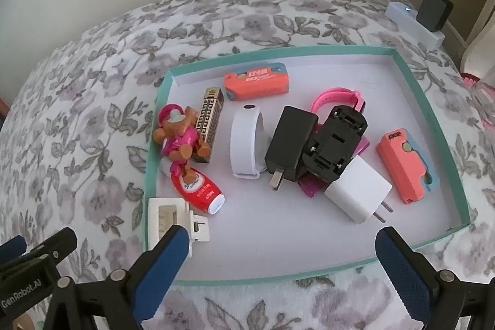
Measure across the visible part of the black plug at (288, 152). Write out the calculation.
Physical size ≈ 6.9 cm
Endpoints: (276, 189), (302, 110)
Size in the image = sqrt((302 - 276)^2 + (189 - 110)^2) = 83 px
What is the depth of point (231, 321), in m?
0.153
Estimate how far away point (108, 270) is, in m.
0.166
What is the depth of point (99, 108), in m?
0.256
